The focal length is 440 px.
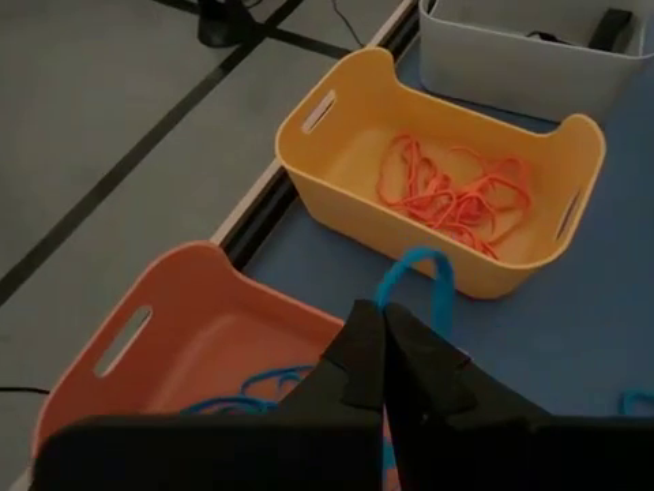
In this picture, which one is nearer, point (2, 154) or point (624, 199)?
point (624, 199)

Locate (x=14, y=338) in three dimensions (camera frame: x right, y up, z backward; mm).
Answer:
(-893, -267, -1289)

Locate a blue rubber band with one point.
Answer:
(414,277)

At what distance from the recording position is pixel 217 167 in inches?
60.68

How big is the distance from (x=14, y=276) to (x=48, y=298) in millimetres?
161

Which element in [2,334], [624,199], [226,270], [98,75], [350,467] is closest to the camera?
[350,467]

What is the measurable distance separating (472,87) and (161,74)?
5.695 feet

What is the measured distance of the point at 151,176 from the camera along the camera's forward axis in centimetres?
155.2

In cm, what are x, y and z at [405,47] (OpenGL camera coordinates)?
(8.3, 21.0, -46.4)

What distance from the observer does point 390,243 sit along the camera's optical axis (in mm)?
316

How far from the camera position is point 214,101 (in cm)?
171.8

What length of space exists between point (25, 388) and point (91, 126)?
3.227ft

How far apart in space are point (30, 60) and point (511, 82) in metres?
2.244

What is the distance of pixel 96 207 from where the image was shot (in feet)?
4.940

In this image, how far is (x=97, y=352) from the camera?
0.249 meters

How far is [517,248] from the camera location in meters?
0.334

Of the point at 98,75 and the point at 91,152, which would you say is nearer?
the point at 91,152

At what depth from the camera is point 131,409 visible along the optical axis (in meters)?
0.285
